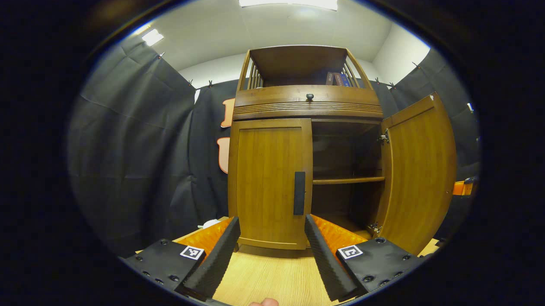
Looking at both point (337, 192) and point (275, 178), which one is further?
point (337, 192)

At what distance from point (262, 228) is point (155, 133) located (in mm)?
952

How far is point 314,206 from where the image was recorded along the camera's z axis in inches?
29.18

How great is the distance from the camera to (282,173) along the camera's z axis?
429mm

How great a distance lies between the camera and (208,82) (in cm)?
124.0

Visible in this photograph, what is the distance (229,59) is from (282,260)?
3031 millimetres

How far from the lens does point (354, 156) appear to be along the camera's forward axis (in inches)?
27.36

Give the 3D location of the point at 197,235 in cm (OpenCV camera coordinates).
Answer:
(-6.6, 8.2, 8.8)

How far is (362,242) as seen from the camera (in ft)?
0.213

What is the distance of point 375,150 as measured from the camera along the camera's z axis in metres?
0.446

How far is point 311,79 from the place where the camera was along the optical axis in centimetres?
83.8

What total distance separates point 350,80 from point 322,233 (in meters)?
0.839

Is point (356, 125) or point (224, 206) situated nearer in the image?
point (356, 125)

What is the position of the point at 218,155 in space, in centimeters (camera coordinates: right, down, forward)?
(-43.3, 2.2, 104.0)

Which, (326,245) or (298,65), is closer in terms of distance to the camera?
(326,245)

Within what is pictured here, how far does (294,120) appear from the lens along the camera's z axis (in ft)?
1.453

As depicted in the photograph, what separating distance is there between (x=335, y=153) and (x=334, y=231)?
0.712m
